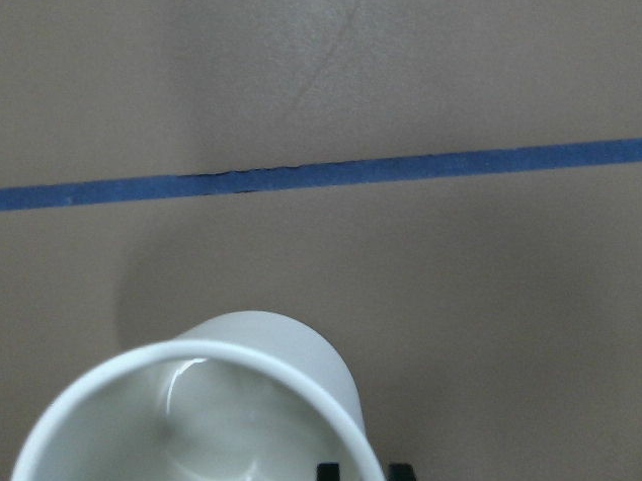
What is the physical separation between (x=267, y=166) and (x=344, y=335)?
79 mm

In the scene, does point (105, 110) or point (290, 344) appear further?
point (105, 110)

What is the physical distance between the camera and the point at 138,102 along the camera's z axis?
0.20 metres

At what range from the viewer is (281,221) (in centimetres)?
19.9

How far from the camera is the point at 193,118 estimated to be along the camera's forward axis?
0.656ft

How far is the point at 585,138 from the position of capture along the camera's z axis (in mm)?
195

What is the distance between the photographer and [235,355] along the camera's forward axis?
16.0cm

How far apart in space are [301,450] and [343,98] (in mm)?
147

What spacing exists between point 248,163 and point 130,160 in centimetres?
5.1

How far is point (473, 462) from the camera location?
0.642ft

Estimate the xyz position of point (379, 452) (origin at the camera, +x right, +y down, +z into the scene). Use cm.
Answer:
(2.4, 8.9, 19.7)

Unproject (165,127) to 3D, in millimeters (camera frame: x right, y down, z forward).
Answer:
(-66, -48, 200)

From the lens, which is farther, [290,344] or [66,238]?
[66,238]

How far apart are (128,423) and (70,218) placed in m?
0.09

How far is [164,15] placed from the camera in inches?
7.88

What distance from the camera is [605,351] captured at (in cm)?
19.5

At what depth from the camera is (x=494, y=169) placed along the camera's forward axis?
19.6cm

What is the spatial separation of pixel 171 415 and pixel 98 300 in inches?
2.27

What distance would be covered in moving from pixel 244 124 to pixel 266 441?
0.434 feet

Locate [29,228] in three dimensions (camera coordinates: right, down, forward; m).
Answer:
(-0.124, -0.005, 0.200)
